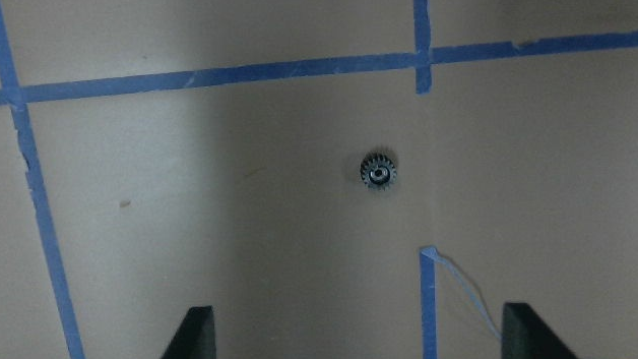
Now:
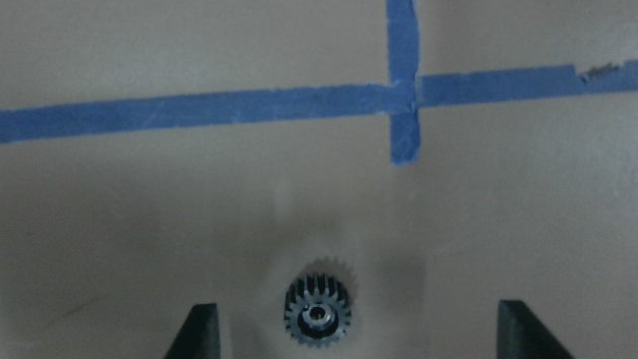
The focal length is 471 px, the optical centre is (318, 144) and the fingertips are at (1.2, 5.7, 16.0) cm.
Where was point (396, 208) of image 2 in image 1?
[419, 118]
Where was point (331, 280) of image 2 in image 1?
[385, 156]
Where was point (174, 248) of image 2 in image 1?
[302, 140]
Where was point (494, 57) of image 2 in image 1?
[469, 38]
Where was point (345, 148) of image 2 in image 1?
[393, 86]
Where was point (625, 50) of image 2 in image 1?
[539, 32]
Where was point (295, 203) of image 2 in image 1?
[366, 115]
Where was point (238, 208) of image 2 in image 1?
[336, 119]
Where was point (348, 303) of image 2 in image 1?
[394, 167]
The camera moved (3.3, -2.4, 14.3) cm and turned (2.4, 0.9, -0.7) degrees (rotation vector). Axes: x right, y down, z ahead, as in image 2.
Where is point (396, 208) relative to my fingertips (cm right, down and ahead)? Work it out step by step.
Match in image 1: (419, 118)
Lens distortion: small
With the camera's turn undone = (419, 118) rotated by (-2.4, -0.9, 0.7) degrees = (411, 139)
Parallax in y = 139 - 208 = -69 px
Pixels from centre = 139 - 144 = -5 px
Depth = (focal length * move down - pixels from centre * move ahead) / parallax = (471 * (-2.4) - (-5) * 14.3) / (-69) = (-1130.4 - (-71.5)) / (-69) = -1058.9 / (-69) = 15.3 cm
Right of the camera = (x - centre x) * depth / focal length = (396 - 318) * 15.3 / 471 = 2.5 cm
Down from the camera = (y - centre y) * depth / focal length = (208 - 144) * 15.3 / 471 = 2.1 cm
Offset = (right, down, depth) - fingertips = (2.5, 2.1, 15.3) - (1.2, 5.7, 16.0) = (1.3, -3.6, -0.7) cm
Between the fingers? no
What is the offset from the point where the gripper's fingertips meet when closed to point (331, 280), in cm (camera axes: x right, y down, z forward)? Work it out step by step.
Match in image 1: (385, 156)
Lens distortion: small
With the camera's turn undone = (385, 156) rotated by (-2.4, -0.9, 0.7) degrees = (377, 177)
Parallax in y = 177 - 280 = -103 px
Pixels from centre = 177 - 144 = 33 px
Depth = (focal length * move down - pixels from centre * move ahead) / parallax = (471 * (-2.4) - 33 * 14.3) / (-103) = (-1130.4 - 471.9) / (-103) = -1602.3 / (-103) = 15.6 cm
Right of the camera = (x - centre x) * depth / focal length = (331 - 318) * 15.6 / 471 = 0.4 cm
Down from the camera = (y - centre y) * depth / focal length = (280 - 144) * 15.6 / 471 = 4.5 cm
Offset = (right, down, depth) - fingertips = (0.4, 4.5, 15.6) - (1.2, 5.7, 16.0) = (-0.8, -1.2, -0.4) cm
Between the fingers? maybe
